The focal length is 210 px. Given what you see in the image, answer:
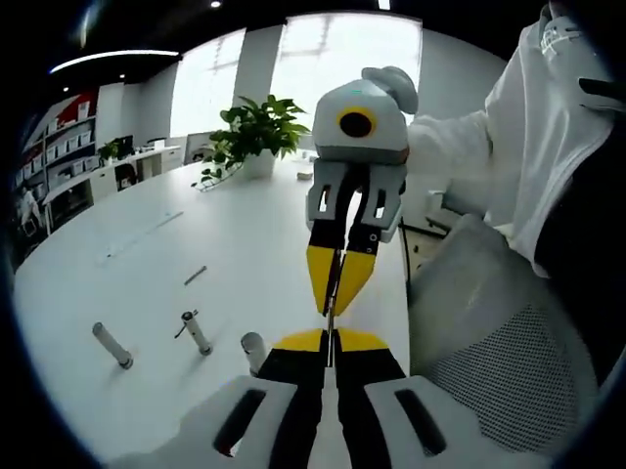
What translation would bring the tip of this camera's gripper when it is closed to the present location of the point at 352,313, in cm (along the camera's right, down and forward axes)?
(3.2, 4.6, 16.0)

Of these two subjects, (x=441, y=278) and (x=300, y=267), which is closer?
(x=441, y=278)

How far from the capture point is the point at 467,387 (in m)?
0.139

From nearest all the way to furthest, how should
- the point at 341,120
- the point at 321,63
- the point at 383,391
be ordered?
the point at 383,391 → the point at 341,120 → the point at 321,63

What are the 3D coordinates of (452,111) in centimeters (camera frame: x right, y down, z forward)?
(141.8, -143.9, 169.4)

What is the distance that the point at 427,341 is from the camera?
23.6 cm

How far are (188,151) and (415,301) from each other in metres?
2.178

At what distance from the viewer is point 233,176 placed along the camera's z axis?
82.3 cm

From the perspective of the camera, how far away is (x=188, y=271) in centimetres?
29.1

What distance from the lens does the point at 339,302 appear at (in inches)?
5.40

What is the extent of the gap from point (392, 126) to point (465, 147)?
0.199m

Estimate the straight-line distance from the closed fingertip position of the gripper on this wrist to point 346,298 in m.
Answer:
0.030

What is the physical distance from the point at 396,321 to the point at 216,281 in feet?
0.908

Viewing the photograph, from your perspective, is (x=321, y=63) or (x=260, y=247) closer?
(x=260, y=247)

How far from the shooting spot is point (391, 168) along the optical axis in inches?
6.43

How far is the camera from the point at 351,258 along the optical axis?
0.141 metres

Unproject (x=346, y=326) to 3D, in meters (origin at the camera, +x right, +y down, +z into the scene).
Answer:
(0.026, 0.115, 0.253)

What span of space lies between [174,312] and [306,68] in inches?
108.94

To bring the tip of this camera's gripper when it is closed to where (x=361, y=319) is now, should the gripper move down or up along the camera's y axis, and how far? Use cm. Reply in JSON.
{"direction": "down", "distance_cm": 5.2}

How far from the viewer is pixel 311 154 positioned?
4.713 ft

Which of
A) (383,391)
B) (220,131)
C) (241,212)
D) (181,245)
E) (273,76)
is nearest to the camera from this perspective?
(383,391)

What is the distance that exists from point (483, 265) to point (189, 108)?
4293 millimetres

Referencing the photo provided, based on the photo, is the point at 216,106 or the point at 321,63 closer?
the point at 321,63

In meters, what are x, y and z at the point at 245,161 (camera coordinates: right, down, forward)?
(-0.337, -0.318, 0.764)

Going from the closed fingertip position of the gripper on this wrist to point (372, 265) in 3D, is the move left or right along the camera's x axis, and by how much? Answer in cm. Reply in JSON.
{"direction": "right", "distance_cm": 2.7}

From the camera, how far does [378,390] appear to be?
2.07 inches

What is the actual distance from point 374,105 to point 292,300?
0.843ft
